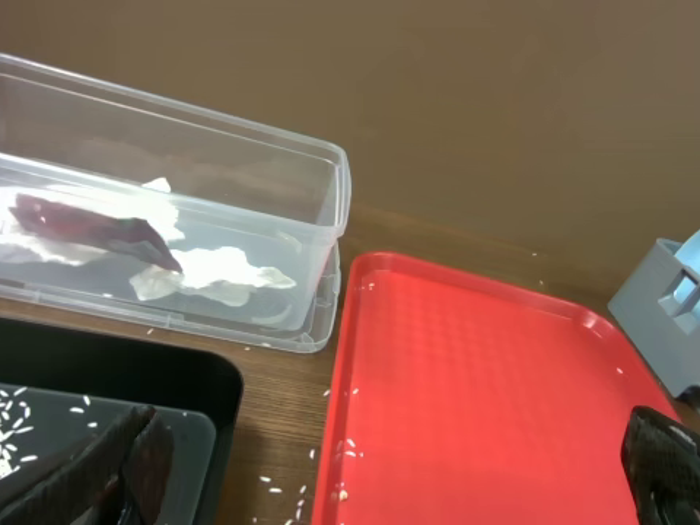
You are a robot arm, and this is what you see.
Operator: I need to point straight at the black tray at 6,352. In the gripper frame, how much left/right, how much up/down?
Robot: Left: 21.2 centimetres, down: 8.3 centimetres.
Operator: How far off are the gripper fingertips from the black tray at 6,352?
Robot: Roughly 26.4 centimetres.
